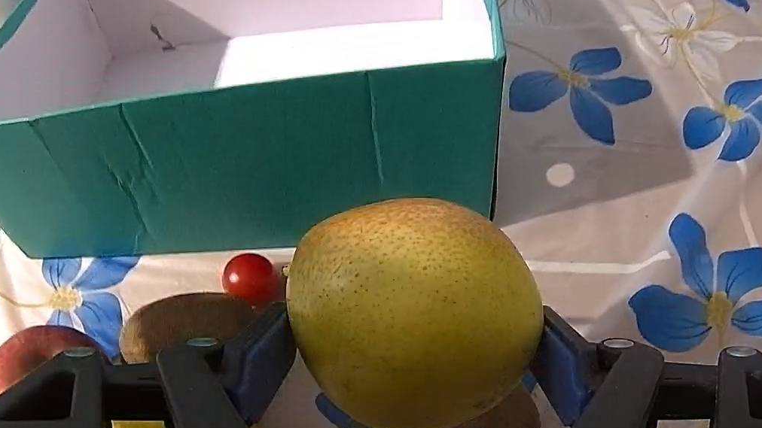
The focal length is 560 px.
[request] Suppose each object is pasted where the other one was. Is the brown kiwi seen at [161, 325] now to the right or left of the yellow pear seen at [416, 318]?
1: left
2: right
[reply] 2: right
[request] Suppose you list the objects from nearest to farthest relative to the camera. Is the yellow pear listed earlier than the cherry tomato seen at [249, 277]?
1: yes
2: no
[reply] 1: yes
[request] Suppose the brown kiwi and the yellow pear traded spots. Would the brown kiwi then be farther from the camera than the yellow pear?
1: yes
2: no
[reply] 2: no
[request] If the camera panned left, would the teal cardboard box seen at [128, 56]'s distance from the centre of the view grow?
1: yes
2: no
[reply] 2: no
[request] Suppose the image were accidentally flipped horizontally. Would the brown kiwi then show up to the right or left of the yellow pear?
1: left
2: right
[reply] 2: right
